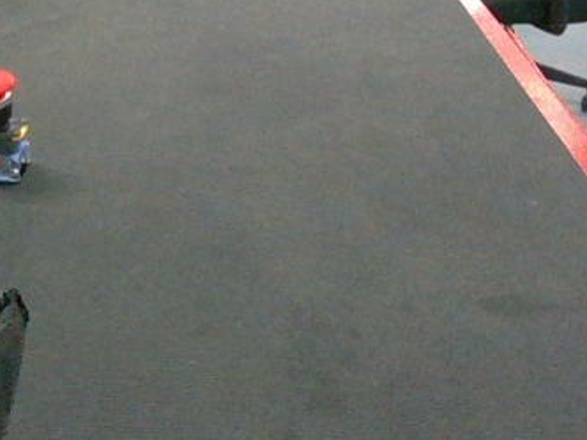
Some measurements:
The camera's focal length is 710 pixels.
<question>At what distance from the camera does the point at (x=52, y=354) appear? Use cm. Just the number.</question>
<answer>37.7</answer>
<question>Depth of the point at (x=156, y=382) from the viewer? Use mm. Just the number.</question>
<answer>366</answer>
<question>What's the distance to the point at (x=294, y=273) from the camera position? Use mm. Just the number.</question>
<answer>443</answer>
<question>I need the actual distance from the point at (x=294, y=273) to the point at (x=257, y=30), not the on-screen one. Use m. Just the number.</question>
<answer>0.429</answer>
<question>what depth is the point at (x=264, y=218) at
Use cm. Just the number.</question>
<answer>48.9</answer>
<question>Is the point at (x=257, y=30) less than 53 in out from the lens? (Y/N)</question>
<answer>Y.</answer>
